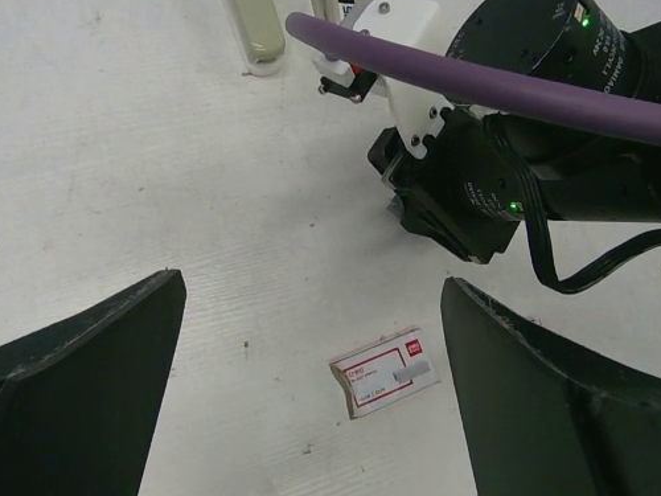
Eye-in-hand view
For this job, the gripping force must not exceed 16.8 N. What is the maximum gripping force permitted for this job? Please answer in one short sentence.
The maximum permitted gripping force is 16.8 N.
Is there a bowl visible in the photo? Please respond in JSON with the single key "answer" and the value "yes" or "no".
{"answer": "no"}
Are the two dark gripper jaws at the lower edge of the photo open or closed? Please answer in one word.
Open
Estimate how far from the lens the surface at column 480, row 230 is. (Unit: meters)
0.291
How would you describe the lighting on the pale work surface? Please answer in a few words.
Fairly even, diffuse and somewhat muted
